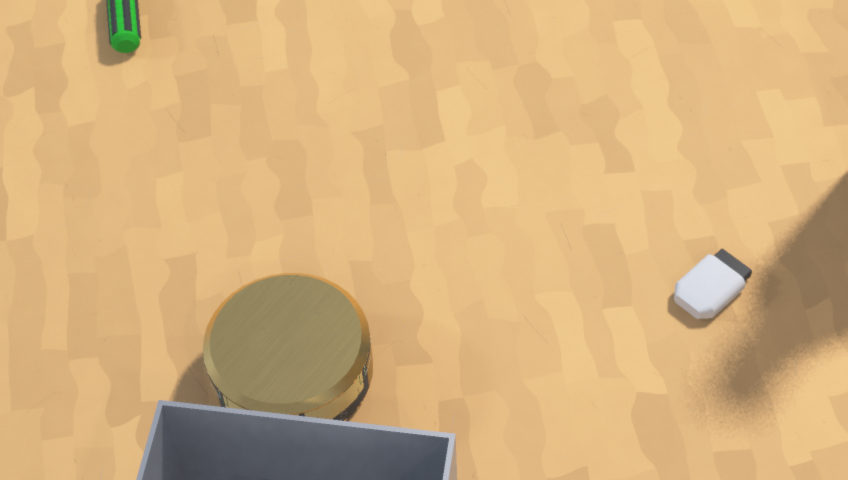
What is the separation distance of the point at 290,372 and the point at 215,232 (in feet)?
0.423

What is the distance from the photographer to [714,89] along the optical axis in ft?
3.112

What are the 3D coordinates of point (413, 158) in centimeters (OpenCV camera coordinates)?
(-0.6, -4.7, 92.6)

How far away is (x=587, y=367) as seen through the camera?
0.840 meters

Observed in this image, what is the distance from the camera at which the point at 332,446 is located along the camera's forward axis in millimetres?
767

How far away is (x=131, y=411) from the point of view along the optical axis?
0.834 metres

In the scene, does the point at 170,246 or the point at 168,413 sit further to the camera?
the point at 170,246

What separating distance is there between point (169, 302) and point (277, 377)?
0.335ft

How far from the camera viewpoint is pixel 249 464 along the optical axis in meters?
0.795

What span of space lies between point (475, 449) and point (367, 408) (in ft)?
0.198

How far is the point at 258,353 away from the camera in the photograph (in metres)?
0.811

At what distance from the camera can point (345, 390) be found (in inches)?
31.56

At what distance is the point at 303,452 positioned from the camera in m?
0.776

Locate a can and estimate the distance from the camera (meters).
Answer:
(289, 348), 0.812 meters

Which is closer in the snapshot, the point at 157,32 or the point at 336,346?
the point at 336,346

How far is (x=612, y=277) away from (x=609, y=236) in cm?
2.7

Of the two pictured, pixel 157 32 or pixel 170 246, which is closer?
pixel 170 246

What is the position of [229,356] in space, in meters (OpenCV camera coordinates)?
(-0.098, 0.058, 0.811)
